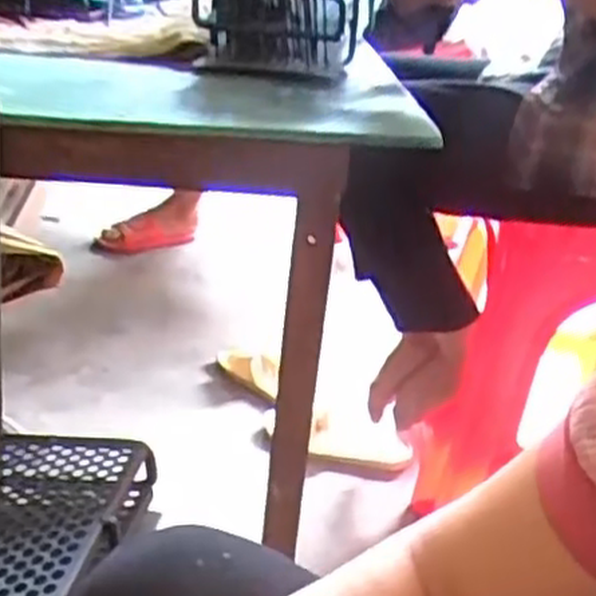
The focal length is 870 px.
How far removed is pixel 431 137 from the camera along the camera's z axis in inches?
30.64

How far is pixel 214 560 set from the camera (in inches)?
16.04

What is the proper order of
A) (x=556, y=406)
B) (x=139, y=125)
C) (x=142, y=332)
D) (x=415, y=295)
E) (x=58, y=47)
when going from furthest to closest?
(x=142, y=332) > (x=556, y=406) > (x=415, y=295) > (x=58, y=47) > (x=139, y=125)

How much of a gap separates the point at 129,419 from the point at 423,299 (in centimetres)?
50.8

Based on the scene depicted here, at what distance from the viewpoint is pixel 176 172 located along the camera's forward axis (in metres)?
0.737

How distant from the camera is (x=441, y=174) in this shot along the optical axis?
3.742ft

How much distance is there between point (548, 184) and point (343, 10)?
0.325 metres

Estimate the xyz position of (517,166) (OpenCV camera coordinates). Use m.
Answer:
(0.267, -0.159, 1.078)

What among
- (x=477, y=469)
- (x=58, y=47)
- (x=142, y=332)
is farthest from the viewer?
(x=142, y=332)

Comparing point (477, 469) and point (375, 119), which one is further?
point (477, 469)

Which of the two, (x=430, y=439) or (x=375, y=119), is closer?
(x=375, y=119)

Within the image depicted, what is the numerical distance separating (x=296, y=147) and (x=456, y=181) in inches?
18.72

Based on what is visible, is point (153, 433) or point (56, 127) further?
point (153, 433)

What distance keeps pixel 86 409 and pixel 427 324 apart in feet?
1.842

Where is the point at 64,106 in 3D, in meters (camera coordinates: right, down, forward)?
(-0.191, -0.156, 0.719)

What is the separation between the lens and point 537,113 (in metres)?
0.979

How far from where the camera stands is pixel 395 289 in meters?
1.327

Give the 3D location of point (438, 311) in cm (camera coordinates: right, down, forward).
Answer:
(22.1, 2.2, 138.2)

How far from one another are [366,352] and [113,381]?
44.1cm

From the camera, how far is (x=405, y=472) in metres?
1.287

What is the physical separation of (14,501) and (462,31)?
161.2 centimetres

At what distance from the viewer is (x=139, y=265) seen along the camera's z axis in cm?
200.5

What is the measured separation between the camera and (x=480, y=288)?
139.4 centimetres
